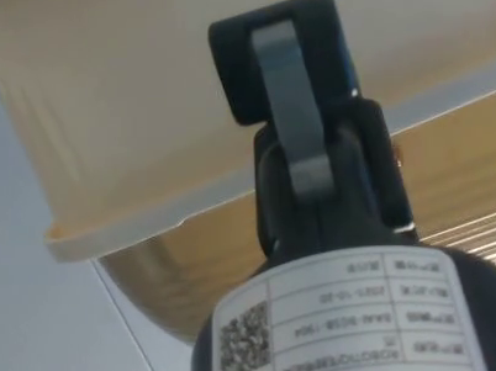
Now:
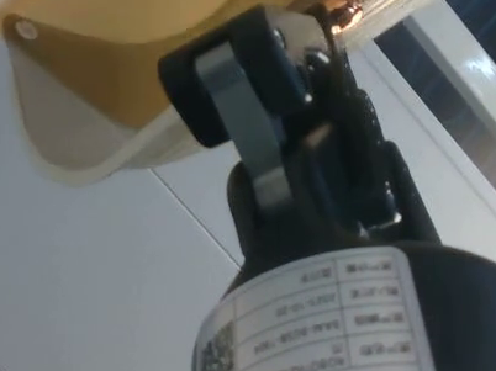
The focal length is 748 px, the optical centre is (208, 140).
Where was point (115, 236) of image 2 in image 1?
[48, 332]
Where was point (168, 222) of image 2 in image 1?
[102, 327]
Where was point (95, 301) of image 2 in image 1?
out of view
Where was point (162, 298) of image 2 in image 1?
out of view
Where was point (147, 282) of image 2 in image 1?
out of view
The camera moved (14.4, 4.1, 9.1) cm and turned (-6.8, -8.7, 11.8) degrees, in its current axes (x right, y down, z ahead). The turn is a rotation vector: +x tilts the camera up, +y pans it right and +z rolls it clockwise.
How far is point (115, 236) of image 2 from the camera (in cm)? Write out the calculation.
Same point in image 1: (48, 332)
Lens distortion: small
Without the rotation = (48, 332) rotated by (6.8, 8.7, -11.8) degrees = (197, 254)
Shift in x = 197 - 115 = 82 px
Pixels from centre = 197 - 208 = -11 px
Depth = (focal length * move right - pixels from centre * move ahead) / shift = (748 * 14.4 - (-11) * 9.1) / 82 = (10771.2 - (-100.1)) / 82 = 10871.3 / 82 = 132.6 cm
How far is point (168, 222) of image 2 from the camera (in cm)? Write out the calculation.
Same point in image 1: (102, 327)
Lens distortion: small
Without the rotation = (102, 327) rotated by (6.8, 8.7, -11.8) degrees = (247, 240)
Shift in x = 247 - 168 = 79 px
Pixels from centre = 247 - 208 = 39 px
Depth = (focal length * move right - pixels from centre * move ahead) / shift = (748 * 14.4 - 39 * 9.1) / 79 = (10771.2 - 354.9) / 79 = 10416.3 / 79 = 131.9 cm
